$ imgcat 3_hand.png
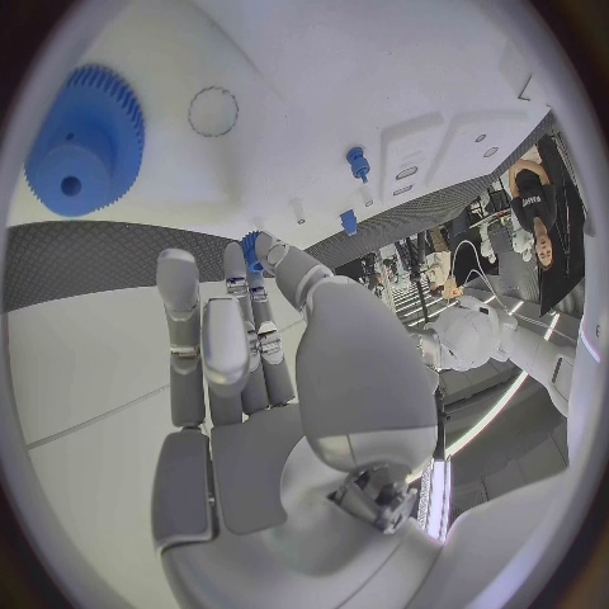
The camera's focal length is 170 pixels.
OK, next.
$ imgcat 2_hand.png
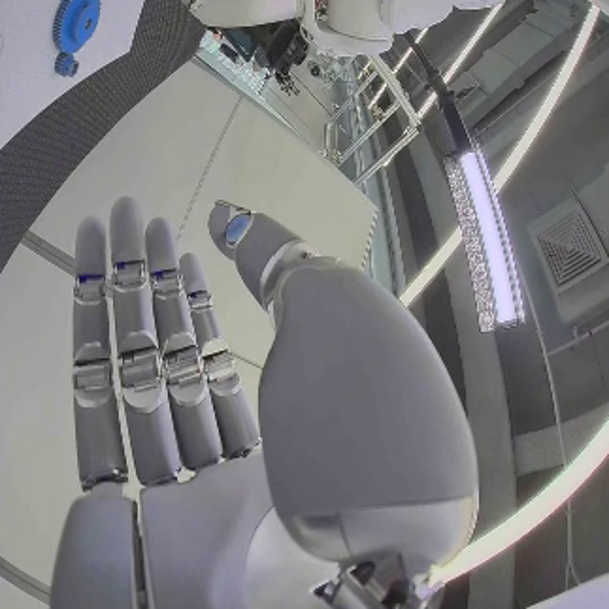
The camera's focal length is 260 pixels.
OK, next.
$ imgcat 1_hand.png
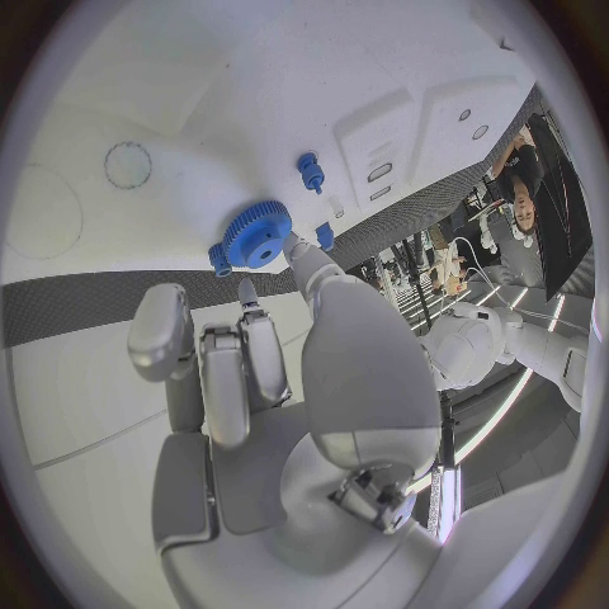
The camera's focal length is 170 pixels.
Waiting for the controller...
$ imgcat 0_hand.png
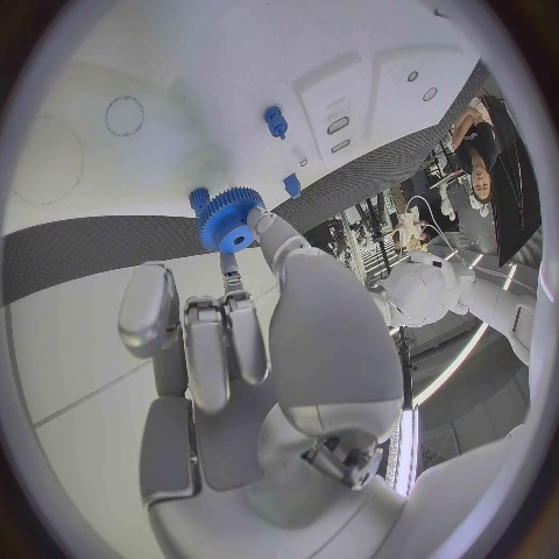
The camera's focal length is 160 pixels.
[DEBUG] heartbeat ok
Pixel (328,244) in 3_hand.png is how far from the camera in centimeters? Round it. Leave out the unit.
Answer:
34
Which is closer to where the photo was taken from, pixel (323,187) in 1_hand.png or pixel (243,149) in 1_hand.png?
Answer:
pixel (243,149) in 1_hand.png
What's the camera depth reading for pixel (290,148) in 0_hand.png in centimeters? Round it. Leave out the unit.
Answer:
15
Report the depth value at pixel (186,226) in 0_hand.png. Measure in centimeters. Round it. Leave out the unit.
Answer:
21
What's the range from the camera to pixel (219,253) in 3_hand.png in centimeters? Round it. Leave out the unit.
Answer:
21
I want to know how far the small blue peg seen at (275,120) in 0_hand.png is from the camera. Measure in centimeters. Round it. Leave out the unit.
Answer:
9
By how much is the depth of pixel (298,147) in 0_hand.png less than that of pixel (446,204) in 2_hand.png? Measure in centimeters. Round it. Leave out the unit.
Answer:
219
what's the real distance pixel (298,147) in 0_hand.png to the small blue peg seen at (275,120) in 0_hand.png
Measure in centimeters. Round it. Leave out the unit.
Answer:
6
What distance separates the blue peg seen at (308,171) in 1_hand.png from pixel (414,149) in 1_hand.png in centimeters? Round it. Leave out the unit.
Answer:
10
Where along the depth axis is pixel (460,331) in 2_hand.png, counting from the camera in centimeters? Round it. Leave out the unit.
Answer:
211
